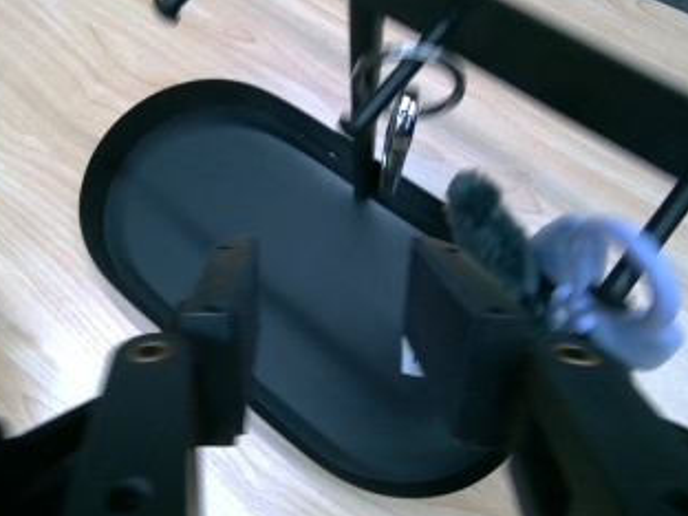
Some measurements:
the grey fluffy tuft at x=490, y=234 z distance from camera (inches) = 5.8
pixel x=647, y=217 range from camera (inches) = 12.0
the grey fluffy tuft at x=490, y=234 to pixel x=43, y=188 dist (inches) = 12.2
